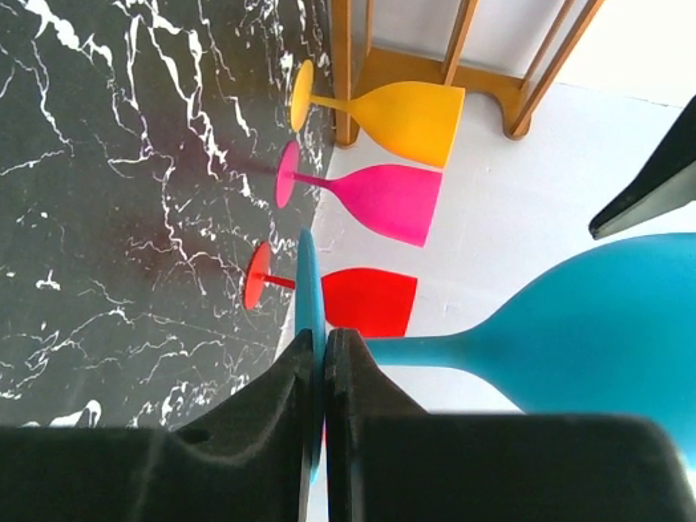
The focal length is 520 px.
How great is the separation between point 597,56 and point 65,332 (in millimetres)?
830

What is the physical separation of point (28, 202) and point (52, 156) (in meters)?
0.021

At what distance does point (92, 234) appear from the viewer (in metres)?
0.248

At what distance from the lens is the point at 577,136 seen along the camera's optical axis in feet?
2.824

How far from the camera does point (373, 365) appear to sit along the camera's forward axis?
0.109m

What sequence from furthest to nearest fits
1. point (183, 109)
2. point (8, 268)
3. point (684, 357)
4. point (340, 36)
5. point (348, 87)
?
point (348, 87) → point (340, 36) → point (183, 109) → point (8, 268) → point (684, 357)

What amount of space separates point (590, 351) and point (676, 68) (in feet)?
2.706

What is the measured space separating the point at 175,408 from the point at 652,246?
1.195 ft

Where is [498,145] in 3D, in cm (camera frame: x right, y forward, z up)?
(24.9, 86.3, 19.0)

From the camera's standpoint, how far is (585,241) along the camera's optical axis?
0.830m

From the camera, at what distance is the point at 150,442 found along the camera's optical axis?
0.032m

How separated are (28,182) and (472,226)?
2.353 ft

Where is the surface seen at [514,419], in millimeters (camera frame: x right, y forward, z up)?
(11, 33, -10)

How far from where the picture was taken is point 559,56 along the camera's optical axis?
2.184 feet

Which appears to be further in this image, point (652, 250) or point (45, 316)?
point (45, 316)

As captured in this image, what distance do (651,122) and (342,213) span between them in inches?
21.05

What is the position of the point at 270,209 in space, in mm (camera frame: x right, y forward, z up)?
(-81, 550, 54)

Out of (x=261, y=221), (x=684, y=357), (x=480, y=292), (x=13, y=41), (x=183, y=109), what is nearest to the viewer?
(x=684, y=357)

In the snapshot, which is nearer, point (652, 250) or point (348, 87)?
point (652, 250)

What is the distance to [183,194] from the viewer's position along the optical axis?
0.336 metres

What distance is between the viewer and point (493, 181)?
85.3cm

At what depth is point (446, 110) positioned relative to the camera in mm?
506
